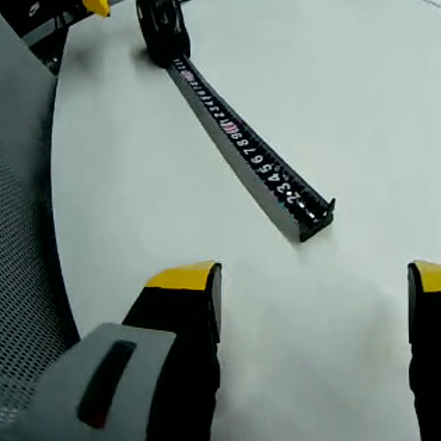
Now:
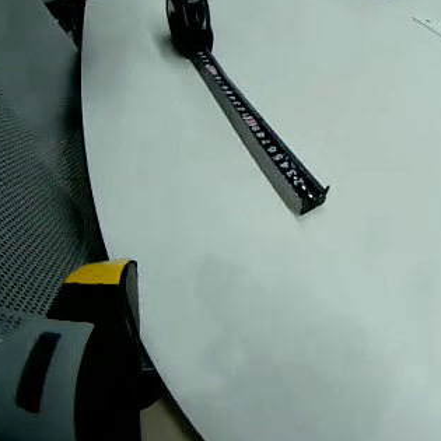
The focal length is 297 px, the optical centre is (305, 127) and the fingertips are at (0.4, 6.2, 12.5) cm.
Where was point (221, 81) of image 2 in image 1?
[198, 87]
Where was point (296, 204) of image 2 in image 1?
[293, 228]
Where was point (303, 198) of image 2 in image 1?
[300, 219]
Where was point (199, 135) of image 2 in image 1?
[172, 151]
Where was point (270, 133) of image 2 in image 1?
[255, 140]
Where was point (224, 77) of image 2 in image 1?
[202, 82]
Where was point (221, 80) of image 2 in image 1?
[198, 85]
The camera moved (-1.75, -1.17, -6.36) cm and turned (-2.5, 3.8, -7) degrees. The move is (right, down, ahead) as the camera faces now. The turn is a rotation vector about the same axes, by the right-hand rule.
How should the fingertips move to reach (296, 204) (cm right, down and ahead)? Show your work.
In image 1: (293, 228)
Lens distortion: small
Corrected for the turn = (293, 228) rotated by (2.5, -3.8, 7) degrees = (262, 211)
Disparity in x = 262 - 296 = -34 px
Pixels from centre = 262 - 305 = -43 px
Depth = (focal length × move right - pixels from centre × move ahead) / disparity = (297 × (-1.75) - (-43) × (-6.36)) / (-34) = (-519.75 - 273.48) / (-34) = -793.23 / (-34) = 23.3 cm
Right of the camera ≈ -0.7 cm
Down from the camera ≈ 6.2 cm
From the fingertips = (right, down, depth) - fingertips = (-0.7, 6.2, 23.3) - (0.4, 6.2, 12.5) = (-1.1, 0.0, 10.8) cm
If I closed now, would that point be between the fingertips? no
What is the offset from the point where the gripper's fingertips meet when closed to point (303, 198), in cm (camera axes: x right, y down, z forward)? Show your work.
In image 1: (300, 219)
Lens distortion: small
Corrected for the turn = (300, 219) rotated by (2.5, -3.8, 7) degrees = (270, 203)
Disparity in x = 270 - 303 = -33 px
Pixels from centre = 270 - 305 = -35 px
Depth = (focal length × move right - pixels from centre × move ahead) / disparity = (297 × (-1.75) - (-35) × (-6.36)) / (-33) = (-519.75 - 222.6) / (-33) = -742.35 / (-33) = 22.5 cm
Right of the camera = (x - centre x) × depth / focal length = (303 - 305) × 22.5 / 297 = -0.2 cm
Down from the camera = (y - centre y) × depth / focal length = (198 - 127) × 22.5 / 297 = 5.4 cm
From the fingertips = (right, down, depth) - fingertips = (-0.2, 5.4, 22.5) - (0.4, 6.2, 12.5) = (-0.6, -0.8, 10.0) cm
If I closed now, would that point be between the fingertips? no
